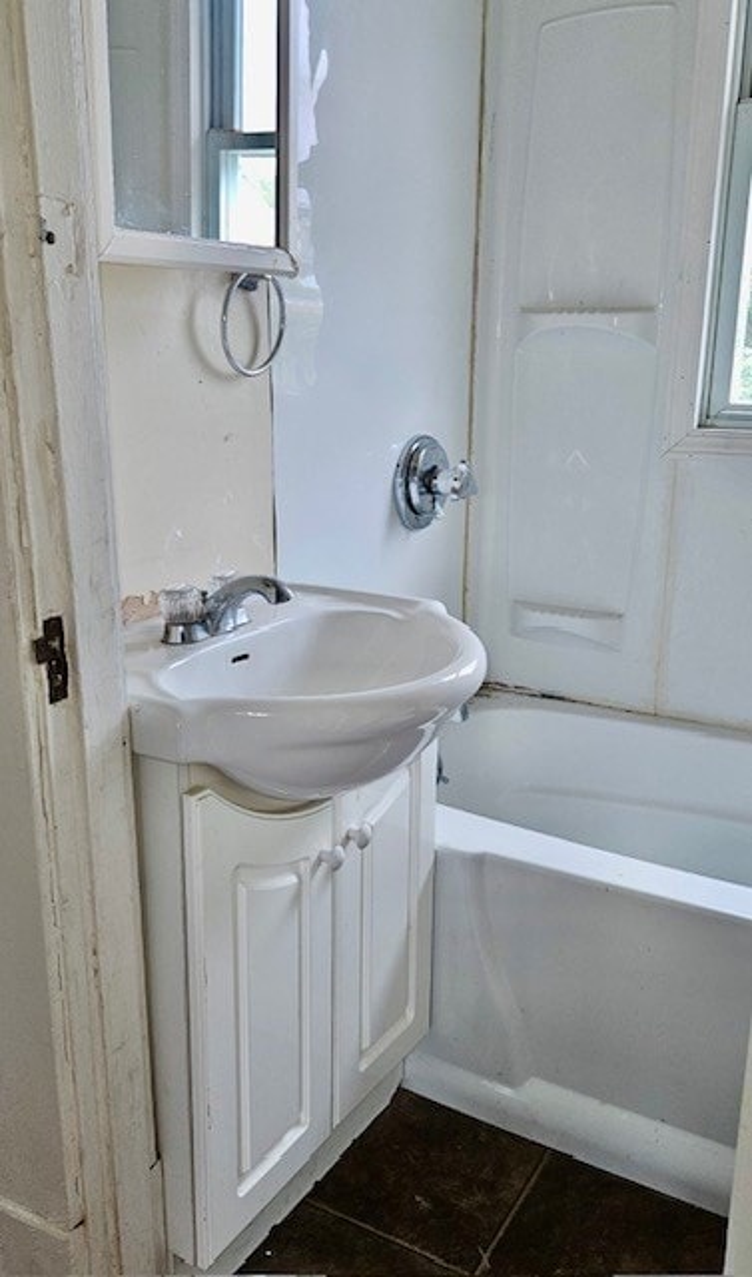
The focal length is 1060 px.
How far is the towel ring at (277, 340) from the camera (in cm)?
162.9
